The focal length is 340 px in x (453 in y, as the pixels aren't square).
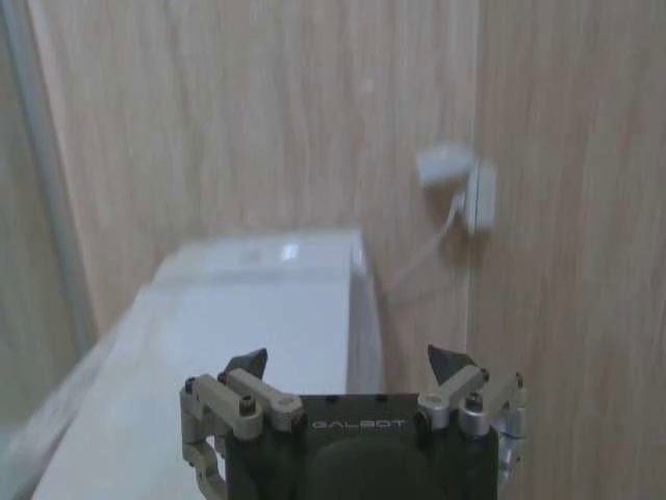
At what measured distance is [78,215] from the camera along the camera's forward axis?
32.41 inches

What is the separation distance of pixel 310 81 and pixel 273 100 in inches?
3.56

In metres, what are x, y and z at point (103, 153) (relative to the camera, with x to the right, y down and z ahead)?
(-0.552, -0.183, 0.796)

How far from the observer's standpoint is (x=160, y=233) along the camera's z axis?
2.706 ft

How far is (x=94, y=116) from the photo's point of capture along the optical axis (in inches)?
30.73

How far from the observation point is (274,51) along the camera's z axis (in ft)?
2.438

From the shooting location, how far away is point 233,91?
2.502 ft

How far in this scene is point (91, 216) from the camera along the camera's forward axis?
0.823 metres

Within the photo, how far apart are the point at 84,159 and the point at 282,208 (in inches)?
18.90

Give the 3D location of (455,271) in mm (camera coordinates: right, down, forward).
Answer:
(283, 26, 802)

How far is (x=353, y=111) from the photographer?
75.7 cm

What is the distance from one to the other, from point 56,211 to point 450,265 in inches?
37.66

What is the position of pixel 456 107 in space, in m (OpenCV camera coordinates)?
(0.262, -0.244, 0.735)

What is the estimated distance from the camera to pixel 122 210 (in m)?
0.819

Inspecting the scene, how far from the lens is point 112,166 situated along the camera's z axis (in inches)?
31.54

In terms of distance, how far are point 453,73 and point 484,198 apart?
224 millimetres

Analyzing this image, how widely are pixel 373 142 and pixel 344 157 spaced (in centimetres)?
6.9

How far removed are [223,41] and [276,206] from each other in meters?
0.295
